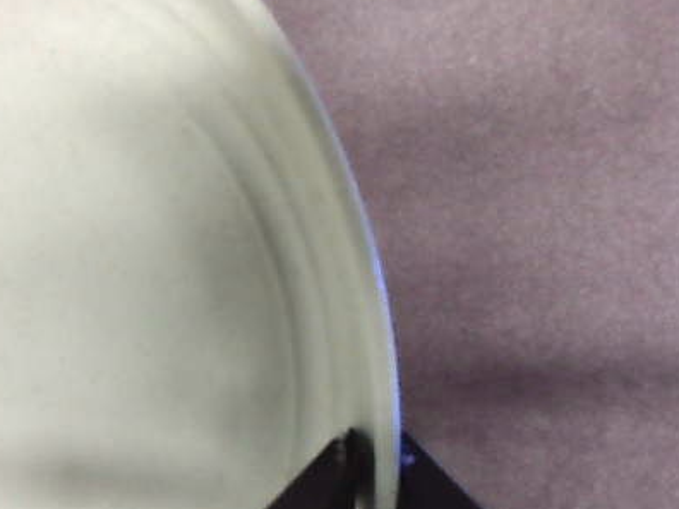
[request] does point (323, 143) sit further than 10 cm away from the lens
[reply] Yes.
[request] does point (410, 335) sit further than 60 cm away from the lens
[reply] No.
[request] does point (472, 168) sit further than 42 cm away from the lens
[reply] No.
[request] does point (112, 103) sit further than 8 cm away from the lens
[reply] Yes.
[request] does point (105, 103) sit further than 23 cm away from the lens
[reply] No.
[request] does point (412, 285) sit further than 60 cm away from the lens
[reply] No.
